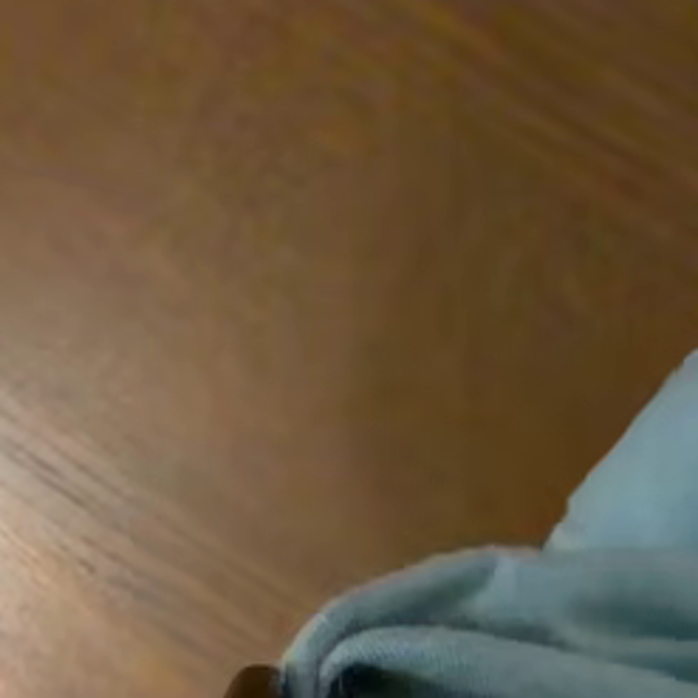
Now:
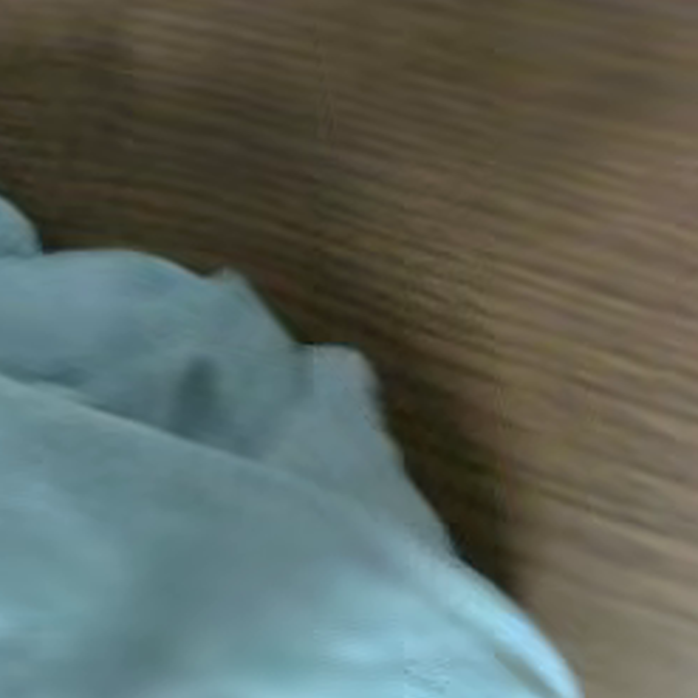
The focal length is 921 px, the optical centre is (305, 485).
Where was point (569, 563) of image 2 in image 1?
out of view
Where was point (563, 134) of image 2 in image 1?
out of view
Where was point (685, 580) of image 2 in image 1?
out of view
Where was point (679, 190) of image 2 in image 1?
out of view
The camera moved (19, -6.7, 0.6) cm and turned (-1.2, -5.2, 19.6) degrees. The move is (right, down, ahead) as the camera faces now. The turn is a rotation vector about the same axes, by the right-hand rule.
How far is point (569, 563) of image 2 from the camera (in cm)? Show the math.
Match in image 1: out of view, so can't triangulate
Depth by eye ≈ 17.5 cm
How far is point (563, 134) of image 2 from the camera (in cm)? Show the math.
Match in image 1: out of view, so can't triangulate
Depth by eye ≈ 16.0 cm
